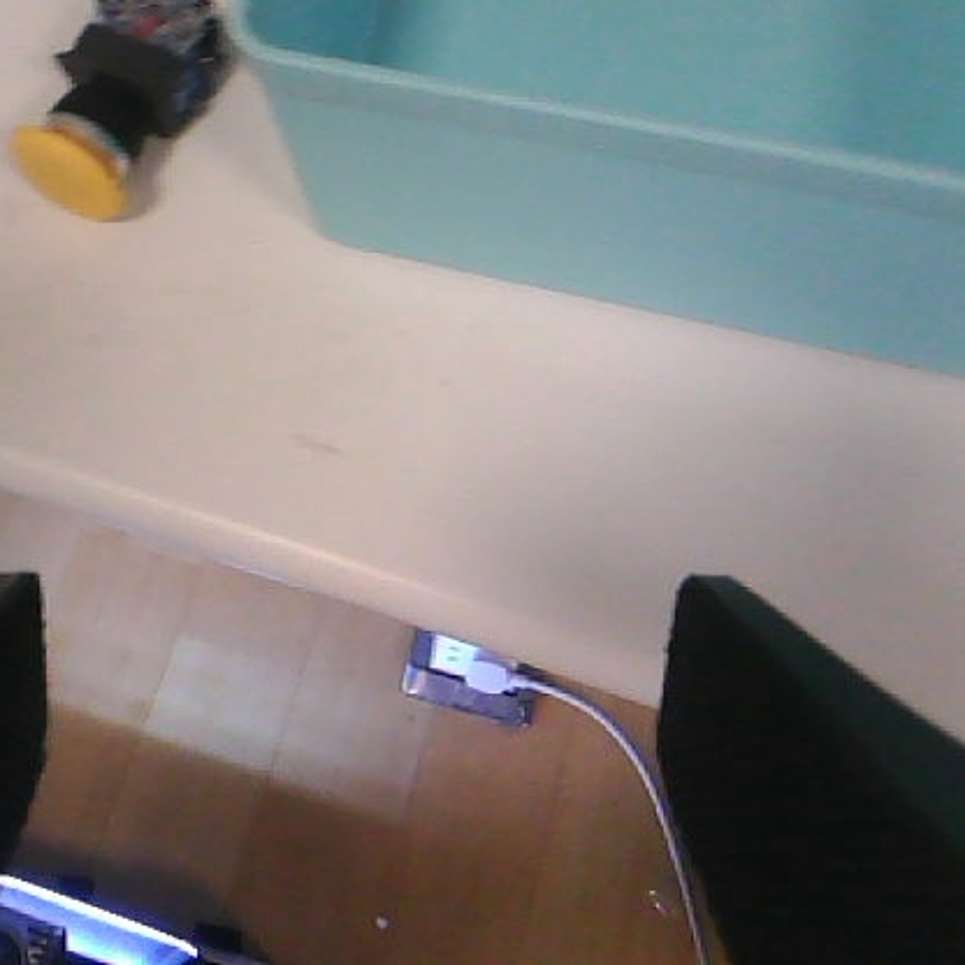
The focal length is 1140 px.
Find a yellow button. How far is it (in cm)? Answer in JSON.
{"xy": [70, 170], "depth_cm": 34.7}
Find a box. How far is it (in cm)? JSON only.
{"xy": [771, 93], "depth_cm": 37.0}
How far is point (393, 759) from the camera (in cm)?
100.9
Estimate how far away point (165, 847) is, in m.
0.987
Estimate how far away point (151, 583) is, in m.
1.069
